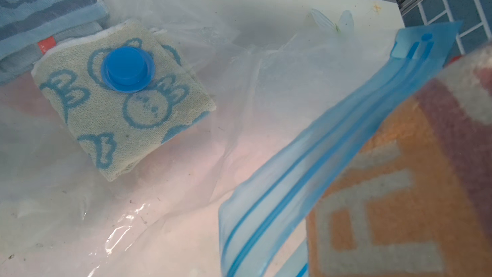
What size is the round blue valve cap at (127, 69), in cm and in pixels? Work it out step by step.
Physical size ≈ 4.6 cm
Edge pixels: (124, 92), (132, 46)
Size in the image = √((132 - 124)² + (92 - 46)²) = 47 px
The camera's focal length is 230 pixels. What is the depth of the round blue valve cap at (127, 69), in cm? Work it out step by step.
Depth = focal length · physical size / size in the image = 230 · 4.6 / 47 = 22.5 cm
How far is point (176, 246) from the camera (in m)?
0.246
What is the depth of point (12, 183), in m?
0.207
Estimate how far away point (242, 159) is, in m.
0.292
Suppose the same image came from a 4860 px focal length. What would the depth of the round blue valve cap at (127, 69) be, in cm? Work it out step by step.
Depth = focal length · physical size / size in the image = 4860 · 4.6 / 47 = 475.7 cm
